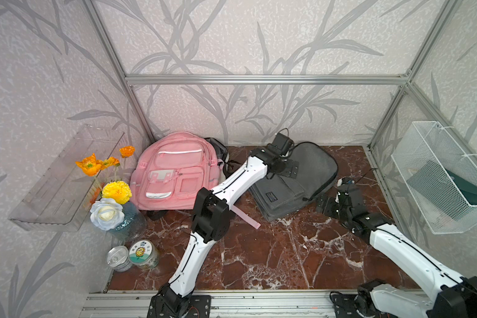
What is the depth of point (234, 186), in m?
0.607
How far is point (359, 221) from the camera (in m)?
0.599
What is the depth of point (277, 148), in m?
0.743
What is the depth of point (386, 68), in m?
0.951
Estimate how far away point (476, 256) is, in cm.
69.7
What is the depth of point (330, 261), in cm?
85.1
